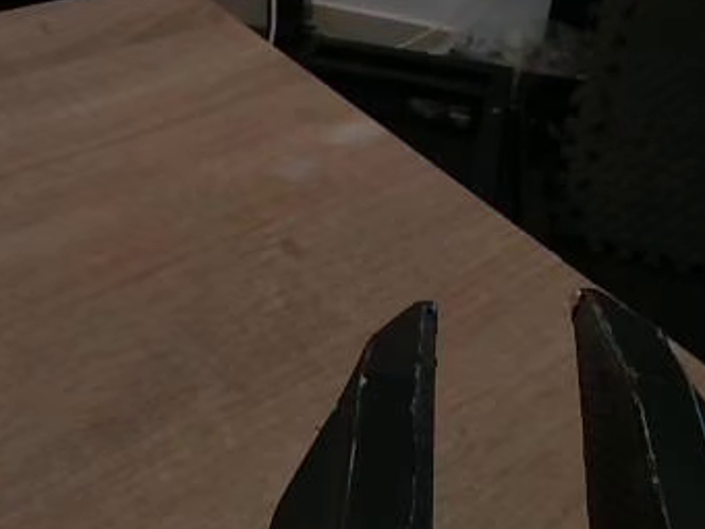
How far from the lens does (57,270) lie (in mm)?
358

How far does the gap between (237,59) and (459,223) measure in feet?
0.59

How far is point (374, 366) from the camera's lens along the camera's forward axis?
0.313 feet

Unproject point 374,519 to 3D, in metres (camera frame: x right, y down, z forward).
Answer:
(0.002, 0.022, 0.073)

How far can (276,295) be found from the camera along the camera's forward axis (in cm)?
35.2

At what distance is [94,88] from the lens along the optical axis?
1.504 feet

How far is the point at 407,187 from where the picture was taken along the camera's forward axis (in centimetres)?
41.0

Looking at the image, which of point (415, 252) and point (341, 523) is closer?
point (341, 523)

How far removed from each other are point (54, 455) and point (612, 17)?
3.691ft

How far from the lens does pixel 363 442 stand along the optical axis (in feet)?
0.27

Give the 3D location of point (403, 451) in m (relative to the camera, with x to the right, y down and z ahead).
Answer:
(0.005, 0.018, 0.080)

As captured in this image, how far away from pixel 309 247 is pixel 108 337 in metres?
0.09

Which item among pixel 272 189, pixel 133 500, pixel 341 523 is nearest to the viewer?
pixel 341 523

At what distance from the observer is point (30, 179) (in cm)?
40.1

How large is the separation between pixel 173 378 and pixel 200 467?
0.04m

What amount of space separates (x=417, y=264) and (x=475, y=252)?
2.9 centimetres

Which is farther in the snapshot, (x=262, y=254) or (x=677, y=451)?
(x=262, y=254)

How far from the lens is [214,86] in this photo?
1.532 ft

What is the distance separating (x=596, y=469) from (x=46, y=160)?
0.37m

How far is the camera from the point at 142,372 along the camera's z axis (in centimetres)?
32.0

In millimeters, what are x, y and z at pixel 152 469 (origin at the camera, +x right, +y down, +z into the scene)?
(-65, 67, 289)

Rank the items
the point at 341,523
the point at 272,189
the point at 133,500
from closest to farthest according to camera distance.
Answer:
the point at 341,523 → the point at 133,500 → the point at 272,189

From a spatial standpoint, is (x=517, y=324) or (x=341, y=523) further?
(x=517, y=324)
